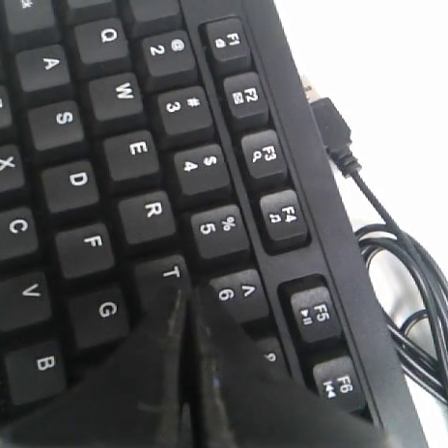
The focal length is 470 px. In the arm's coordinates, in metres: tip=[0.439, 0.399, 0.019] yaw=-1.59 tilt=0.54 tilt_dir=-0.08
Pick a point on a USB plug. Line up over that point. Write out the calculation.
USB plug: at (327, 120)
Going straight down, the gripper lands at: (185, 343)
Offset right in the picture ~ 0.048 m
Offset up in the picture ~ 0.072 m
Picture right, in the arm's axes = (cos(yaw), sin(yaw)) = (cos(-1.59), sin(-1.59)) = (-0.019, -1.000)
Picture up, in the arm's axes = (-sin(yaw), cos(yaw)) = (1.000, -0.019)
Move = offset right * picture right + offset up * picture up = 0.048 * (-0.019, -1.000) + 0.072 * (1.000, -0.019) = (0.071, -0.049) m
Goal = tip + move = (0.439, 0.399) + (0.071, -0.049) = (0.510, 0.350) m
Length of the move = sqrt(0.071**2 + (-0.049)**2) = 0.086 m
Lined up before moving (within 0.02 m)? 0.086 >= 0.02, so no
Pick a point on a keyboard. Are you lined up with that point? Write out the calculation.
Keyboard: at (71, 182)
Going straight down, the gripper lands at: (185, 343)
Offset right in the picture ~ -0.034 m
Offset up in the picture ~ 0.043 m
Picture right, in the arm's axes = (cos(yaw), sin(yaw)) = (cos(-1.59), sin(-1.59)) = (-0.019, -1.000)
Picture up, in the arm's axes = (-sin(yaw), cos(yaw)) = (1.000, -0.019)
Move = offset right * picture right + offset up * picture up = -0.034 * (-0.019, -1.000) + 0.043 * (1.000, -0.019) = (0.044, 0.033) m
Goal = tip + move = (0.439, 0.399) + (0.044, 0.033) = (0.483, 0.432) m
Length of the move = sqrt(0.044**2 + 0.033**2) = 0.055 m
Lined up (within 0.02 m)? 0.055 >= 0.02, so no
